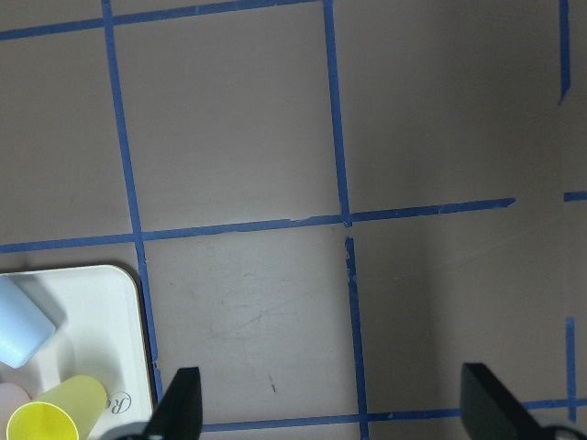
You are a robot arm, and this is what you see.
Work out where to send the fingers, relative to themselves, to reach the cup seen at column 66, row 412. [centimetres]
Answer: 24.9 cm left, 16.8 cm down and 25.4 cm forward to reach the cup seen at column 66, row 412.
